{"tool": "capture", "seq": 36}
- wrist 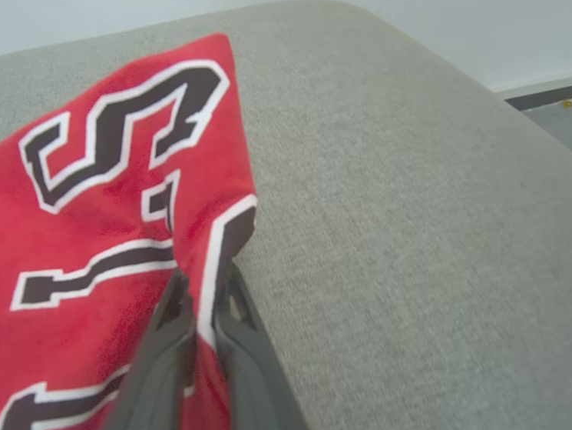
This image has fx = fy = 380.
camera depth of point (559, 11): 76.6 centimeters
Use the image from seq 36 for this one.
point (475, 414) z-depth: 13.3 centimeters
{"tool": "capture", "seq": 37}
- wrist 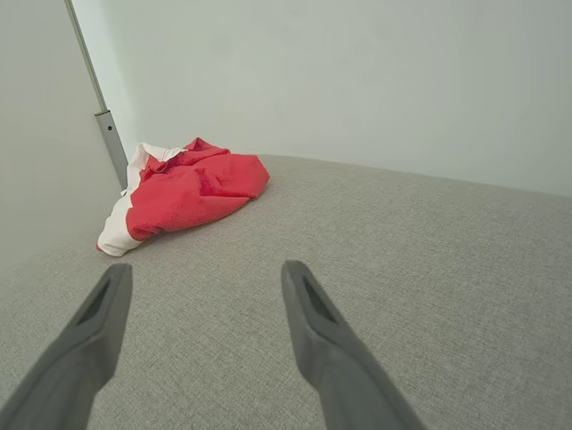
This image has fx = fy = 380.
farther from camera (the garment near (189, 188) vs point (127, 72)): point (127, 72)
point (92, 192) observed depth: 99.9 centimeters
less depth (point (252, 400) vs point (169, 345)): point (252, 400)
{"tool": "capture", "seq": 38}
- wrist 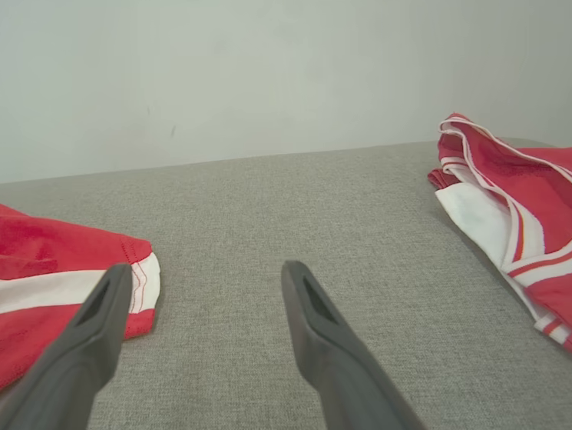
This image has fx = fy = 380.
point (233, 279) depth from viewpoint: 24.2 centimeters
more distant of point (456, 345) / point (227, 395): point (456, 345)
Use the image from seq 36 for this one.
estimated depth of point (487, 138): 24.5 centimeters
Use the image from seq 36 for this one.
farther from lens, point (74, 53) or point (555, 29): point (555, 29)
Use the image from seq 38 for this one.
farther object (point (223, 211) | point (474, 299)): point (223, 211)
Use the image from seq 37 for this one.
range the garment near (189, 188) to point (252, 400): 22.9 centimeters
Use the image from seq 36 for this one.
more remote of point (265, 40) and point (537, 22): point (537, 22)
